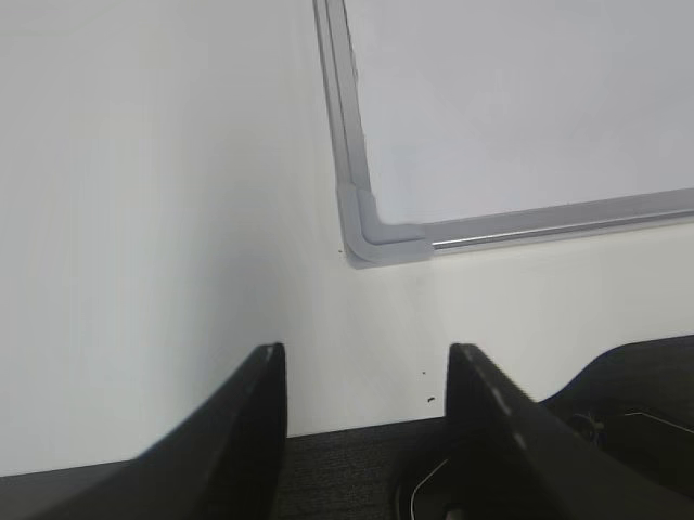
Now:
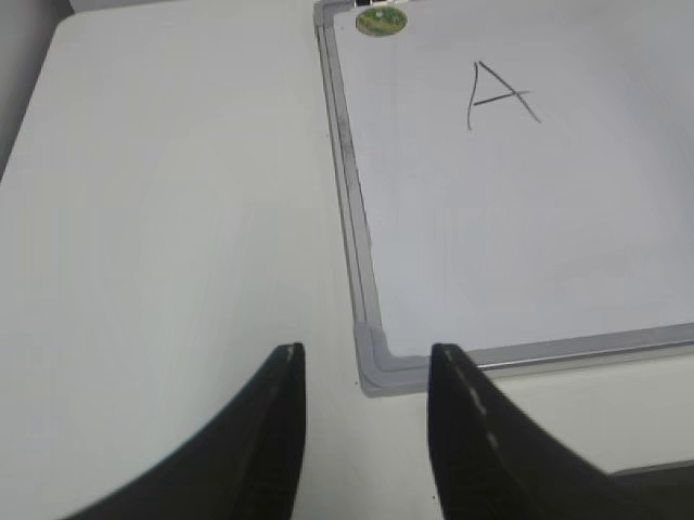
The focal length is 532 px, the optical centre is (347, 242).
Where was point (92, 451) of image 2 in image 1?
[50, 330]
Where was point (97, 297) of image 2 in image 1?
[23, 148]
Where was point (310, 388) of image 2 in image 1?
[289, 260]
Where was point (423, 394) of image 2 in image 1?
[415, 266]
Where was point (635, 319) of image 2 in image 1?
[665, 177]
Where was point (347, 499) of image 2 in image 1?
[332, 377]
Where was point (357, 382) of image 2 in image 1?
[341, 251]
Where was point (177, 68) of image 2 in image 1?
out of view
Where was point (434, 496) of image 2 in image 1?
[423, 373]
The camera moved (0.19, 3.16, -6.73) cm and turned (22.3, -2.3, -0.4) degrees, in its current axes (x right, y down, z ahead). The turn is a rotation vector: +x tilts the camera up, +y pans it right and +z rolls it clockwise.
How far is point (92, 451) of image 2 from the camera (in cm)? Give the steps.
Same point in image 1: (50, 330)
Lens distortion: small
With the camera's turn undone = (50, 330) rotated by (-22.3, 2.3, 0.4) degrees = (33, 563)
Shift in y = 563 - 451 = 112 px
Pixels from centre = 563 - 242 = 321 px
Depth = (focal length * move down - pixels from centre * move ahead) / shift = (532 * 3.16 - 321 * (-6.73)) / 112 = (1681.12 - (-2160.33)) / 112 = 3841.45 / 112 = 34.3 cm
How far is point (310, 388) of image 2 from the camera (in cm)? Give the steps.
Same point in image 1: (289, 260)
Lens distortion: small
With the camera's turn undone = (289, 260) rotated by (-22.3, 2.3, 0.4) degrees = (305, 481)
Shift in y = 481 - 388 = 93 px
Pixels from centre = 481 - 242 = 239 px
Depth = (focal length * move down - pixels from centre * move ahead) / shift = (532 * 3.16 - 239 * (-6.73)) / 93 = (1681.12 - (-1608.47)) / 93 = 3289.59 / 93 = 35.4 cm
